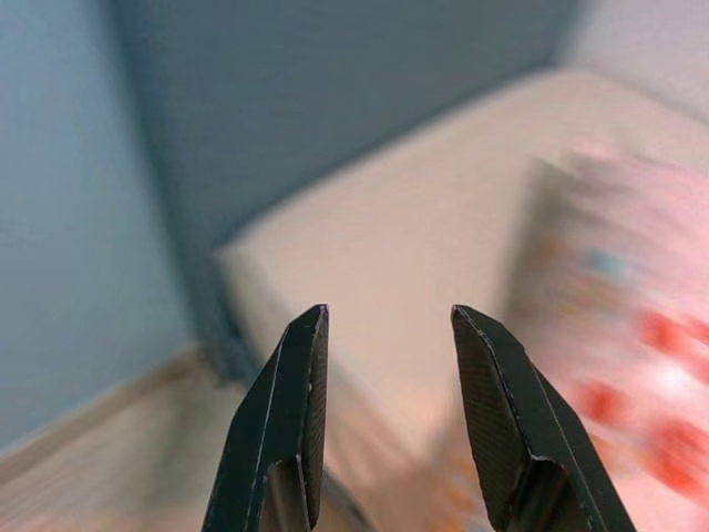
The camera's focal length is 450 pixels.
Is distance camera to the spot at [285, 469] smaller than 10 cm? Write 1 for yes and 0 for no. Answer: 1
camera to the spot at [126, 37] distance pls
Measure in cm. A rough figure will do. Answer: 37 cm.
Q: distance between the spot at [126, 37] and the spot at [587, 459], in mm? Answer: 435 mm.
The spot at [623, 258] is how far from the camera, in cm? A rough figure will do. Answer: 40 cm.
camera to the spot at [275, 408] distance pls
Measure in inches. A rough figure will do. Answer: 3 in.
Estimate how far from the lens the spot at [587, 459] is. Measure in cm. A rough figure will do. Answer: 7 cm.
